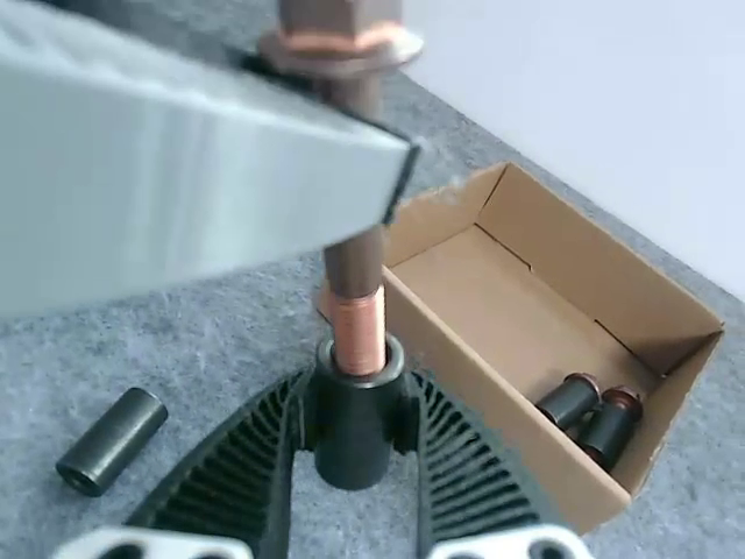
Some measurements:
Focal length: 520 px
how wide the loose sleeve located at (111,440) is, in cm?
around 1.8 cm
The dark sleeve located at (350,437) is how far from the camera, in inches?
around 4.5 in
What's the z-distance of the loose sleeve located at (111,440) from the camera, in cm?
around 17.7 cm
